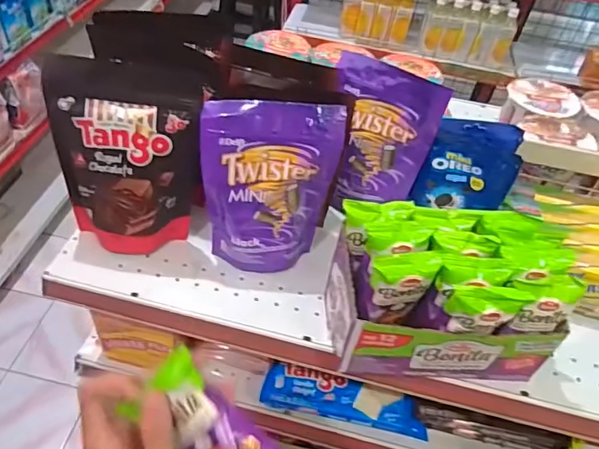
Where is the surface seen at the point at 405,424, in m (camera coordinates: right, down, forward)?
(0.147, 0.278, 0.685)

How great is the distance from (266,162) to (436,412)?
1.405 feet

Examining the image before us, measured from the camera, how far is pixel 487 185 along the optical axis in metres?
0.627

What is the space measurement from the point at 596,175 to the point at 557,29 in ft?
4.752

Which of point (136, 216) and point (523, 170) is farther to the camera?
point (523, 170)

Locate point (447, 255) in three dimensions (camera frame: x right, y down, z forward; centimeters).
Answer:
(13.7, 2.9, 46.0)

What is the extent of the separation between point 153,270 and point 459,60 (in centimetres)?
148.6

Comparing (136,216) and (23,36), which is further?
(23,36)

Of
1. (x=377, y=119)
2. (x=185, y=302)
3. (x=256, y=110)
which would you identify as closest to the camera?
(x=256, y=110)

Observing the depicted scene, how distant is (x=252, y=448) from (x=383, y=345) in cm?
18.2

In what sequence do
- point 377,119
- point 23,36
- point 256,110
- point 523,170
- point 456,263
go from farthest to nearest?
point 23,36
point 523,170
point 377,119
point 256,110
point 456,263

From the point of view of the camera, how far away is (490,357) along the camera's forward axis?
19.72 inches

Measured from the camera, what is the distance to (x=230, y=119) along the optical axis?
51.6 cm

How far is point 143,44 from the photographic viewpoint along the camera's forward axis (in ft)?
1.935

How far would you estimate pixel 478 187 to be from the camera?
0.632 m

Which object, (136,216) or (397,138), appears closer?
(136,216)

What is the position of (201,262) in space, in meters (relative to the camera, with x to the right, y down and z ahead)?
(-0.124, 0.047, 0.603)

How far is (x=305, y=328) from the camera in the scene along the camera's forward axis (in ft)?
1.842

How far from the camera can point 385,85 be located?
0.610 meters

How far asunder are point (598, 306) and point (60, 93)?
671mm

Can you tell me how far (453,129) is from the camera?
0.647 m

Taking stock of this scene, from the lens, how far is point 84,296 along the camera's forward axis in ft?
1.782

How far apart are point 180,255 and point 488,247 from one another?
0.353 m
